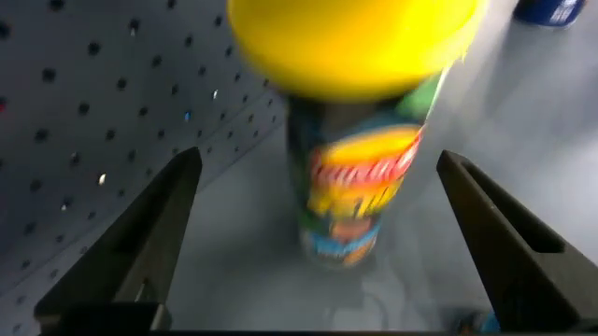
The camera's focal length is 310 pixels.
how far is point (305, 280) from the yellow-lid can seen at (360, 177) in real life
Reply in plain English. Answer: 15.2 cm
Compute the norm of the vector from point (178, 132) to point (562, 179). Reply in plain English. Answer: roughly 33.5 cm
